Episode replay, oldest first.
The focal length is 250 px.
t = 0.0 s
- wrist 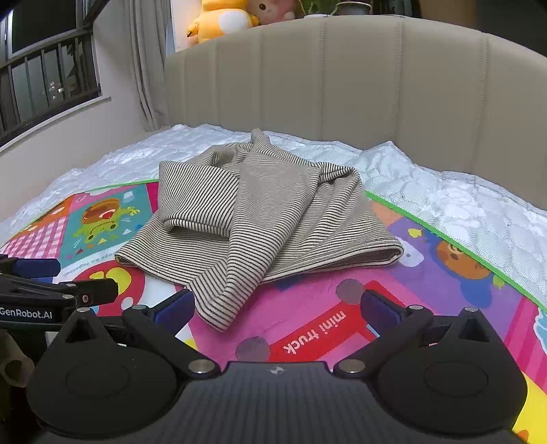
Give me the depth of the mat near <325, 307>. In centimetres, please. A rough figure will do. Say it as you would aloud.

Twenty-one centimetres

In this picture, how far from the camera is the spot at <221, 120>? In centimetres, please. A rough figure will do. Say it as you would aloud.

Seventy-three centimetres

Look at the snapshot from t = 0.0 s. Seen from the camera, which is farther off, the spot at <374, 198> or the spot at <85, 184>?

The spot at <85, 184>

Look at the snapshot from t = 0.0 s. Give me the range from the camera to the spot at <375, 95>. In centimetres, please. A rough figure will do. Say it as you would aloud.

Forty-four centimetres

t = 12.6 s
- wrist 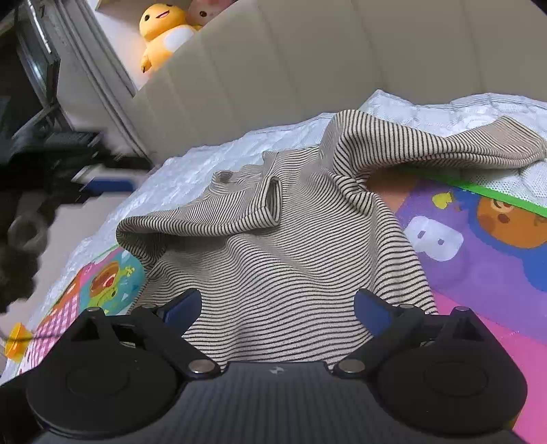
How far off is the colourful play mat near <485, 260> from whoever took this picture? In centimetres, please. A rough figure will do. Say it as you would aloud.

Twelve centimetres

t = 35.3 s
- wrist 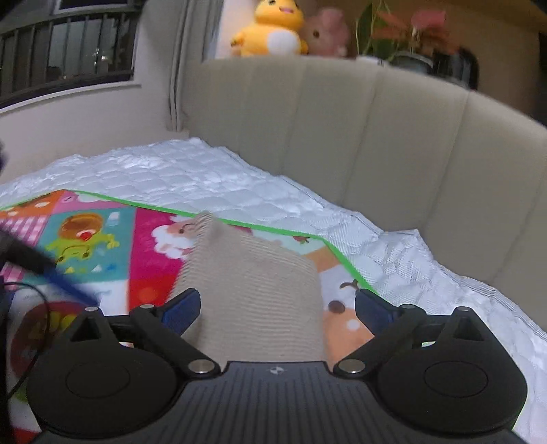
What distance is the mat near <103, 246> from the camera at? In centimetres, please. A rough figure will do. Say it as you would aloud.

Thirty centimetres

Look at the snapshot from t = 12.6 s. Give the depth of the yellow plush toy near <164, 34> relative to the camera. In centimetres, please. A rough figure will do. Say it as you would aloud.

Sixty-seven centimetres

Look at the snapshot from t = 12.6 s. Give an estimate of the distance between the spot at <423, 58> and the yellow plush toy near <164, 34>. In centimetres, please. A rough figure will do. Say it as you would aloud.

Eighty-nine centimetres

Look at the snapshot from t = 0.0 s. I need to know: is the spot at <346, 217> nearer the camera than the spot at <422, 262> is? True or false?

False

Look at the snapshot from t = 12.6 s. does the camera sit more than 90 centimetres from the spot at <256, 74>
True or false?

False

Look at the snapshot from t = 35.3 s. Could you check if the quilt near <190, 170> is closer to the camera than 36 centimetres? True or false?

False

